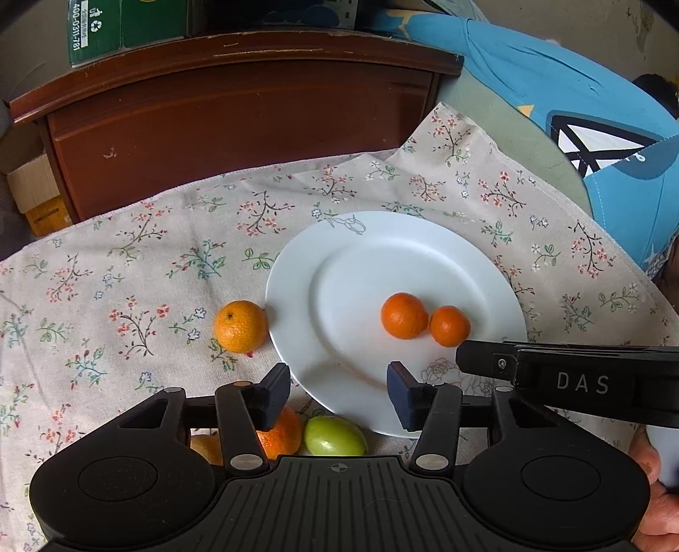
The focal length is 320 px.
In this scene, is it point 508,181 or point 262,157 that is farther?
point 262,157

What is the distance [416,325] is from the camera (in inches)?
8.15

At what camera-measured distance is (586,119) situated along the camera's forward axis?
0.19 m

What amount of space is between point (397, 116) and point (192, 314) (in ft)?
1.06

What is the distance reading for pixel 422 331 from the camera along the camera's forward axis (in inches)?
8.41

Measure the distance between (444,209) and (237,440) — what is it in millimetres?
330

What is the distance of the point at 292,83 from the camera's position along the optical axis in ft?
0.86

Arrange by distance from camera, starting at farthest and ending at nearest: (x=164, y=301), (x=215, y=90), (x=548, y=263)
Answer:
(x=548, y=263) → (x=215, y=90) → (x=164, y=301)

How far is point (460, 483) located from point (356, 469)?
22 mm

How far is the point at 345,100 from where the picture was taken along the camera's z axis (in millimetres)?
301

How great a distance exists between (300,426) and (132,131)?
0.957 ft

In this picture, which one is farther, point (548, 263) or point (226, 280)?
point (548, 263)

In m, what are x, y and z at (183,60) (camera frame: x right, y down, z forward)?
(-0.132, -0.194, 0.187)

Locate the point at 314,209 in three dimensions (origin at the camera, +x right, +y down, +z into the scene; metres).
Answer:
(-0.025, -0.079, 0.292)

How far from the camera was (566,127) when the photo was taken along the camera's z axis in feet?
0.69

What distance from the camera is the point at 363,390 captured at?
184 mm

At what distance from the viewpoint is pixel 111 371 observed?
6.74 inches

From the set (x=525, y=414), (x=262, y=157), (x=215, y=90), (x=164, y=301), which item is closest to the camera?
(x=525, y=414)

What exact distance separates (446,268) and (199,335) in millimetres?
209

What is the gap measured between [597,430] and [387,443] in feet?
0.61

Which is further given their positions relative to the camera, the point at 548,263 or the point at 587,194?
the point at 548,263

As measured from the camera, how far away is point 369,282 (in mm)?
247

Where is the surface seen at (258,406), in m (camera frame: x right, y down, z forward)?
(-0.029, 0.040, 0.106)
